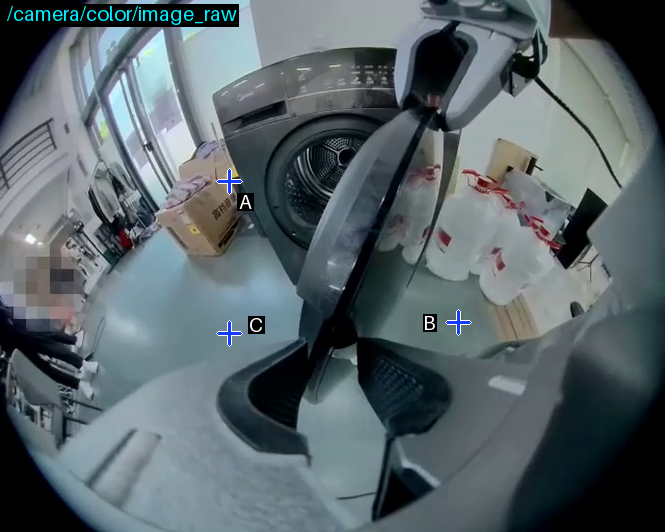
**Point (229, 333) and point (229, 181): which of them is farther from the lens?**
Point (229, 181).

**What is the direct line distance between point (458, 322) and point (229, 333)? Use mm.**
Around 1122 mm.

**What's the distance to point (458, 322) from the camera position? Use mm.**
Around 594 mm.

